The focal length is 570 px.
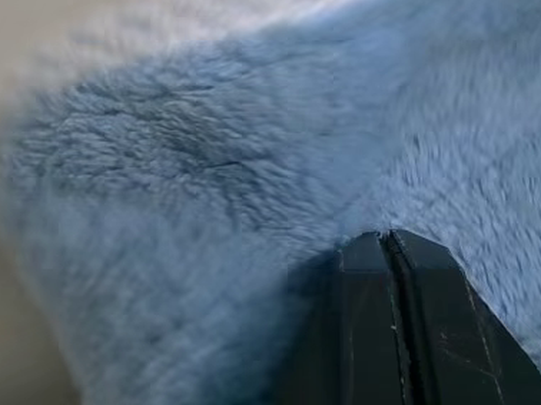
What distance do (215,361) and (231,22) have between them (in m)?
0.057

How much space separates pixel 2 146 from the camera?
89 mm

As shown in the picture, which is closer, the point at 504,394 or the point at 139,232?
the point at 504,394

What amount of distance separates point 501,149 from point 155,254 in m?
0.071

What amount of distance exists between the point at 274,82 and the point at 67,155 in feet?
0.113

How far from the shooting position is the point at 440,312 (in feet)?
0.224

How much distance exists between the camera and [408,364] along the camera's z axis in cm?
6.4

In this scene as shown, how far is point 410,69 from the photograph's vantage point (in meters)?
0.107

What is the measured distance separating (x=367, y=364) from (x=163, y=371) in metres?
0.030

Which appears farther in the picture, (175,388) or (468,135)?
(468,135)

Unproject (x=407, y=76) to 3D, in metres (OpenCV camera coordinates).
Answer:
(0.026, -0.024, 0.106)

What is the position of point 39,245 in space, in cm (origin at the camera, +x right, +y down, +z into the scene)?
(-3.3, 0.6, 8.5)

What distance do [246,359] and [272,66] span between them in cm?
4.9

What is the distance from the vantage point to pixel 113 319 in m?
0.081

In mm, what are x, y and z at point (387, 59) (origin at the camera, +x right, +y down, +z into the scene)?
(22, -27, 105)

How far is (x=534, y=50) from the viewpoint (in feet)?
0.387

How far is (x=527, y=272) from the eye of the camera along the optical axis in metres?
0.100

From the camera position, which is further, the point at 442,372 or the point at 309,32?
the point at 309,32

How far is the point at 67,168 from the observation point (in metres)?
0.086

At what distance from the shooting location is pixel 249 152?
92 mm

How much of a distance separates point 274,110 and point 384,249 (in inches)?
1.21
